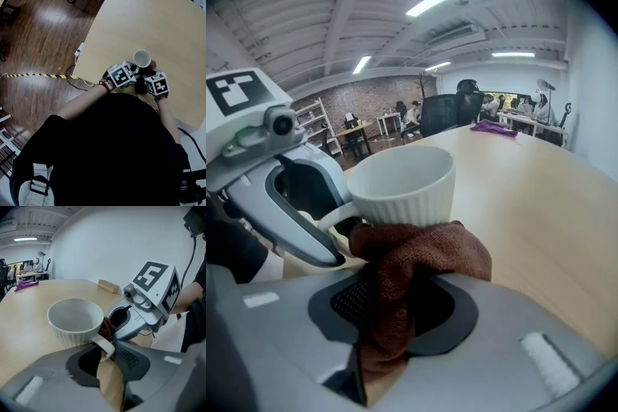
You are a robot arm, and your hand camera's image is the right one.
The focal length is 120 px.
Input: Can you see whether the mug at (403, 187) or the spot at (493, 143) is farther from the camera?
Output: The spot at (493, 143) lies farther out.
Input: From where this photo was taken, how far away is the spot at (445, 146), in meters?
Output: The depth is 0.398 meters.
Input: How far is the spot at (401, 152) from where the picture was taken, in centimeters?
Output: The spot at (401, 152) sits about 12.5 centimeters away.
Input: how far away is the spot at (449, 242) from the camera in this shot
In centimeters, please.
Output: Maybe 7.4 centimeters.
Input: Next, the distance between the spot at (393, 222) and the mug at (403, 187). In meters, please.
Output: About 0.067 meters, straight-line.
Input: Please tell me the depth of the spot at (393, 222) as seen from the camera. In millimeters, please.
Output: It's about 77 millimeters away.
